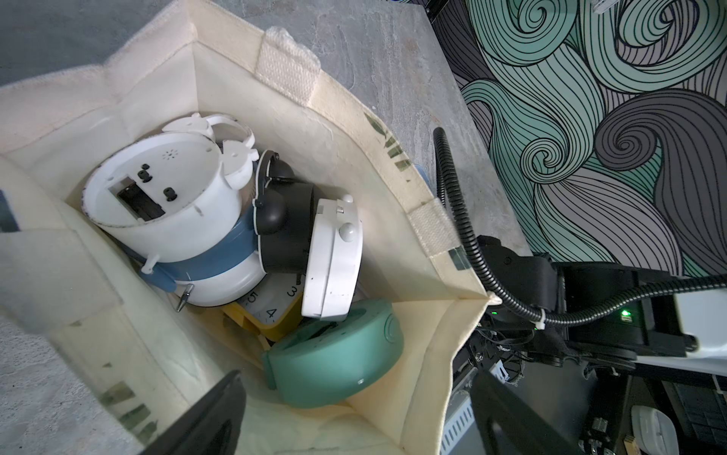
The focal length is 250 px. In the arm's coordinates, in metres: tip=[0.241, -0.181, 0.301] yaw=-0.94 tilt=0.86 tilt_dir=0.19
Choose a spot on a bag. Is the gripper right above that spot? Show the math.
Bag: pixel (433, 354)
Going straight down, the gripper lands at: (275, 336)
Offset right in the image ≈ 0.089 m
Offset up in the image ≈ -0.005 m
Image right, in the arm's axes = (cos(yaw), sin(yaw)) = (cos(-0.94), sin(-0.94)) = (0.590, -0.808)
Image up, in the arm's axes = (-sin(yaw), cos(yaw)) = (0.808, 0.590)
Move = offset right · image right + offset up · image up = 0.089 · (0.590, -0.808) + (-0.005) · (0.808, 0.590) = (0.048, -0.075) m
Target = tip + move = (0.241, -0.181) + (0.048, -0.075) = (0.289, -0.256) m
Length of the move = √(0.048² + (-0.075)²) = 0.089 m
Lined up (within 0.02 m)? 0.089 ≥ 0.02, so no
